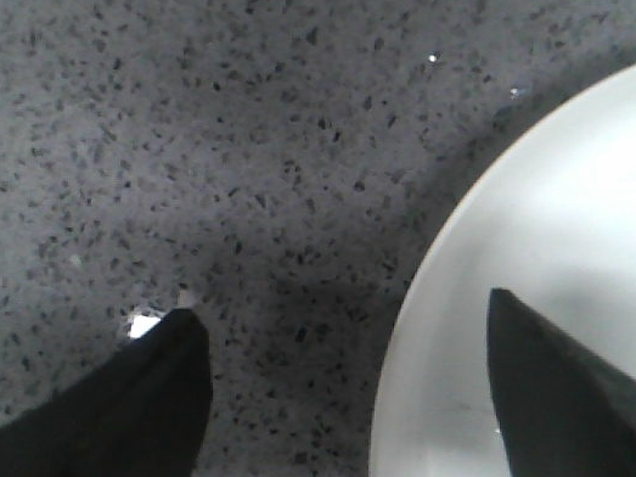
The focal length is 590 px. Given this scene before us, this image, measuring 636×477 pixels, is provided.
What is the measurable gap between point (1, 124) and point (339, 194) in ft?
0.261

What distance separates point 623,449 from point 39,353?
122 mm

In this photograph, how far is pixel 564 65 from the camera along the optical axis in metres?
0.141

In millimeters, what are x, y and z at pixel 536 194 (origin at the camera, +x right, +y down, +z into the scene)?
(50, -10, 133)

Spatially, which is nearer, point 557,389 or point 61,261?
point 557,389

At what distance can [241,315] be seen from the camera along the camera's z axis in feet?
0.464

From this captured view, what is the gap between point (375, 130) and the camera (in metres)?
0.141

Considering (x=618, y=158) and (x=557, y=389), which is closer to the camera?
(x=557, y=389)

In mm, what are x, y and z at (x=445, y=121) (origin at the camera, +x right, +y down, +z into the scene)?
(31, -28, 141)

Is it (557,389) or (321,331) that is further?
(321,331)

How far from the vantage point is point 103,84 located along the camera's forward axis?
141mm

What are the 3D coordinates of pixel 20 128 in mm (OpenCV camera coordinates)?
(-69, -26, 141)

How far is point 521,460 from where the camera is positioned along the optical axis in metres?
0.103

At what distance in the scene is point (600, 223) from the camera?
139 millimetres

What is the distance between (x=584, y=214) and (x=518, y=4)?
5.3 cm

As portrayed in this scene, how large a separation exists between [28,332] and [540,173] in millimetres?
121

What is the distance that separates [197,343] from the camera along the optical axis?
110 mm

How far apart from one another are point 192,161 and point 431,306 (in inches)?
2.55

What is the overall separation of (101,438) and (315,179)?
3.15 inches

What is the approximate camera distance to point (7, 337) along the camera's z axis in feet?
0.464

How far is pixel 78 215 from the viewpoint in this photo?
0.141m
